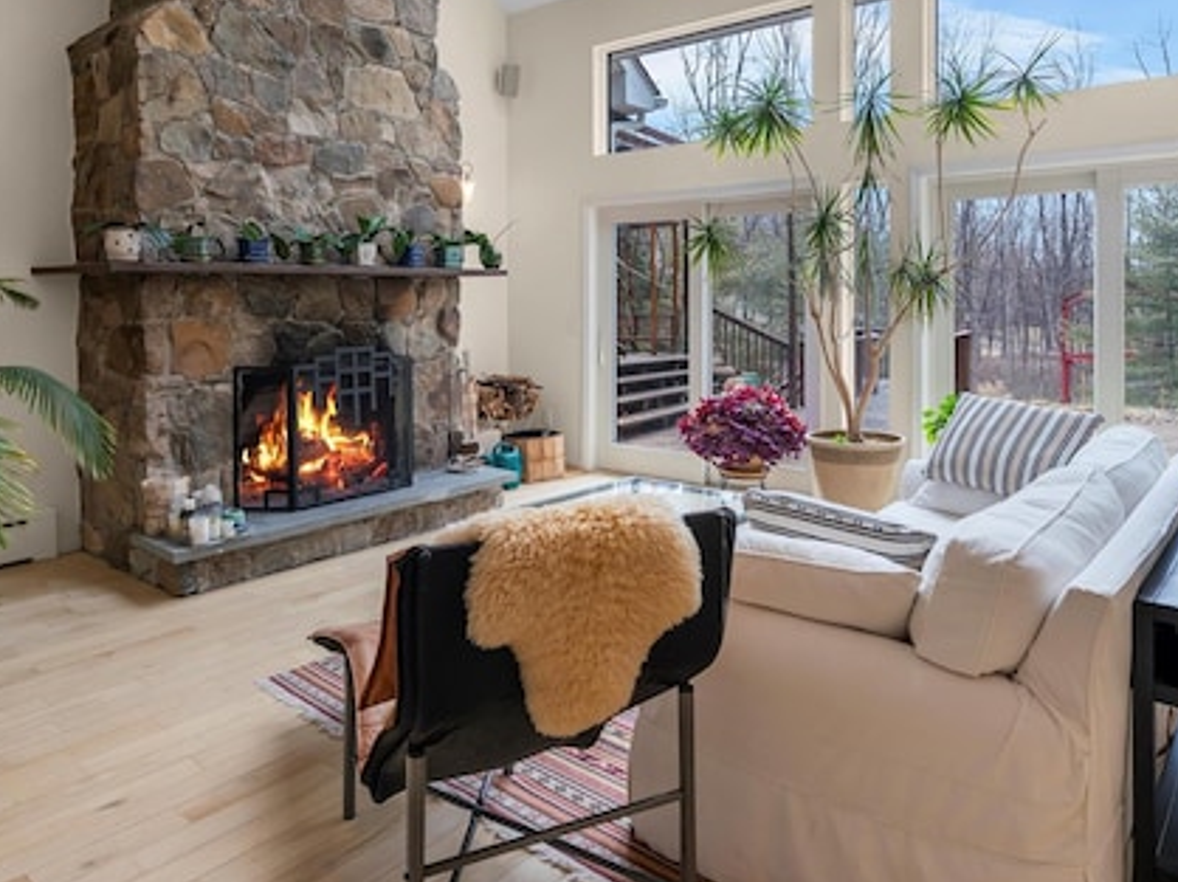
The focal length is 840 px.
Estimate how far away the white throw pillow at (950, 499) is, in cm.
351.0
